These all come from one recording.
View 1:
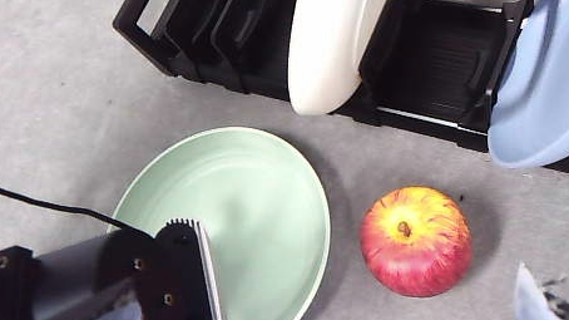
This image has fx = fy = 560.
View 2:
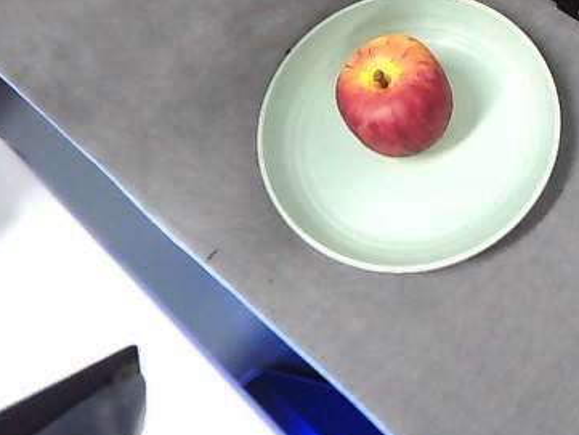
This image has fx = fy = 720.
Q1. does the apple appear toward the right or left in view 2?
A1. right

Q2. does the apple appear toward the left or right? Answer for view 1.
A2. right

